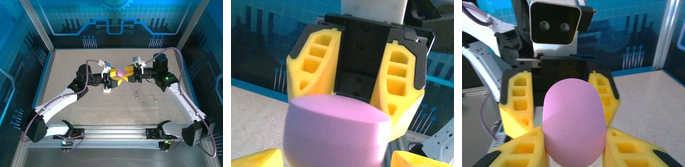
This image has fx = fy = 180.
Operator: Quick one: depth of the spot at (307, 50)? In cm, please. Digits only.
Robot: 11.4
Operator: Determine the distance from the spot at (419, 58) to the spot at (298, 60). In cm, please. Digits only.
Robot: 7.3
Operator: closest to cam between the spot at (298, 60) and the spot at (264, 133)?
Robot: spot at (298, 60)
Operator: Is the spot at (268, 107) or is the spot at (402, 98) the farther one from the camera?
Robot: spot at (268, 107)
Operator: I need to know if the spot at (419, 58) is closer than 20 centimetres to the camera. Answer yes or no.
Robot: Yes.
Operator: Tell me how far into the scene the spot at (346, 67) sits, measured from the camera. In cm, please. Digits only.
Robot: 16.2
Operator: How far do you reckon the spot at (307, 50) is from the spot at (402, 98)? In cm, please. Digits only.
Robot: 6.2
